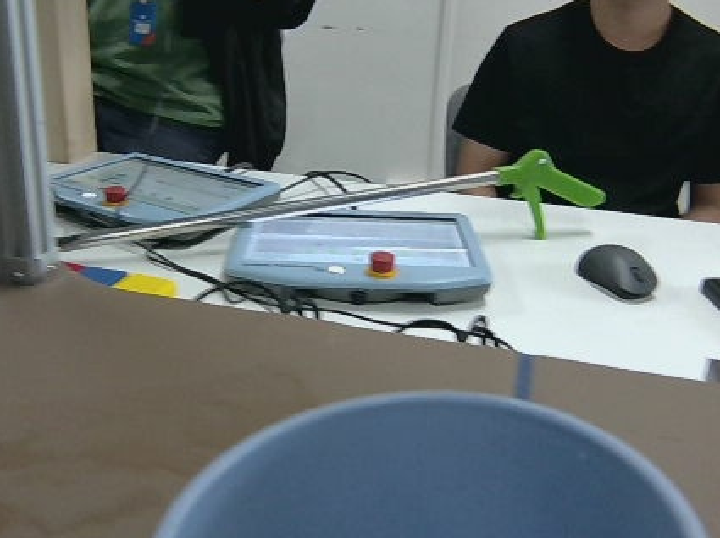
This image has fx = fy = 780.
Q: how about the surface at (663, 48), is it farther than 0.8 metres from the camera
(Y/N)
A: Y
Q: Depth to the surface at (104, 462), please. [m]
A: 0.42 metres
Q: distance from the surface at (663, 48) to the surface at (603, 136)? [m]
A: 0.18 metres
Q: Report the depth value at the surface at (153, 166). [m]
A: 1.17 metres
Q: I'd like to know the distance between the surface at (104, 462) and the surface at (651, 112). [m]
A: 1.16 metres
Q: How far away does the surface at (603, 136) sit from the point where this was shot? [m]
A: 1.35 metres
